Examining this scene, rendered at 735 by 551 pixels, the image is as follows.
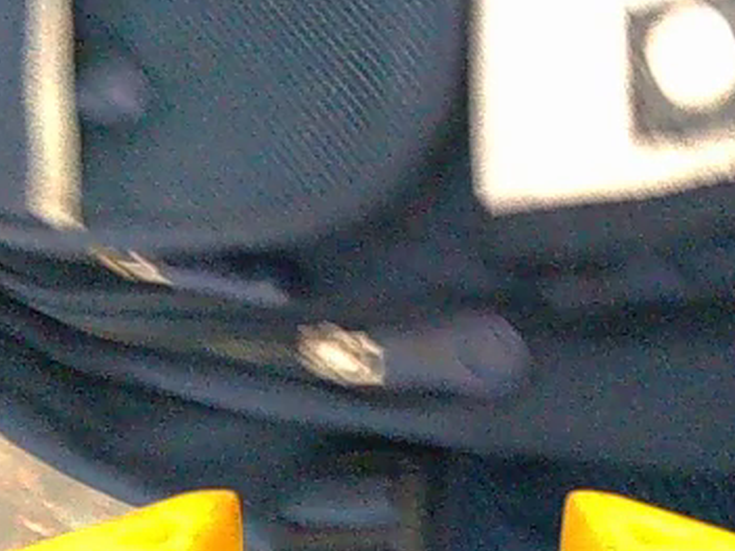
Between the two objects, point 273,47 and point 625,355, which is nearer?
point 625,355

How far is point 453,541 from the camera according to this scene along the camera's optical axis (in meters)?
0.167

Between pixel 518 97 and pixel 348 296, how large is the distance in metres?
0.054

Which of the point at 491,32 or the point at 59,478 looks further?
the point at 59,478

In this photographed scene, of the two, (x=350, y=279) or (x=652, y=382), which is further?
(x=350, y=279)

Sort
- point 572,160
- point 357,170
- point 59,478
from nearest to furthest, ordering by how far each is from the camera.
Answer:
1. point 572,160
2. point 357,170
3. point 59,478

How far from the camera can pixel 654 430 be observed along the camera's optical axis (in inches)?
5.68

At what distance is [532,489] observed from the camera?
166 millimetres

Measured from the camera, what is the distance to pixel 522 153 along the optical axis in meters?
0.146

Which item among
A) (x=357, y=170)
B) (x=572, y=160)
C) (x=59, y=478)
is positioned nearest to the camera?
(x=572, y=160)

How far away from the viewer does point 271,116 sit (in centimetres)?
17.2

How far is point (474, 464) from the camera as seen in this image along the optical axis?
170mm

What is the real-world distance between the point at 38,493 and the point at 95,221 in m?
0.118

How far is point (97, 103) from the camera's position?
0.642ft

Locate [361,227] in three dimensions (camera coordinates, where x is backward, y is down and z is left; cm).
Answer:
(-16.2, -1.0, 0.1)

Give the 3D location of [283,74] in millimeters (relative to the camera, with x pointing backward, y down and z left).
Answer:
(-172, -43, 18)

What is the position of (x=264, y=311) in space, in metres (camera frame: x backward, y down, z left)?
(-0.178, 0.007, 0.022)

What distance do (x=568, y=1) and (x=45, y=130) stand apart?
4.89 inches

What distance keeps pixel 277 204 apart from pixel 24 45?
82mm

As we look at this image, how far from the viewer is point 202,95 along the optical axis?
0.183 m

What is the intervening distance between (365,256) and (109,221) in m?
0.062

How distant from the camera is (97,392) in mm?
213

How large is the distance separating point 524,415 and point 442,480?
0.084 feet
